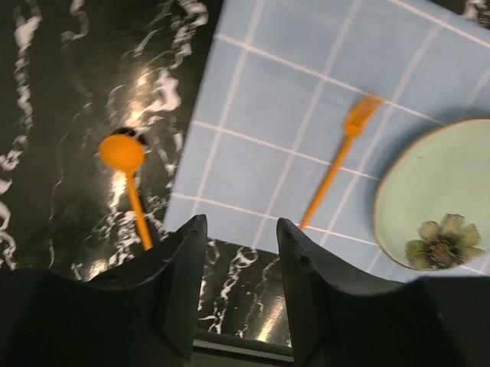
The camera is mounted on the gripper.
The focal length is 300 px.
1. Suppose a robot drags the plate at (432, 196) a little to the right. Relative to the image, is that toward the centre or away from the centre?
away from the centre
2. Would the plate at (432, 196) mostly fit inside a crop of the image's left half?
no
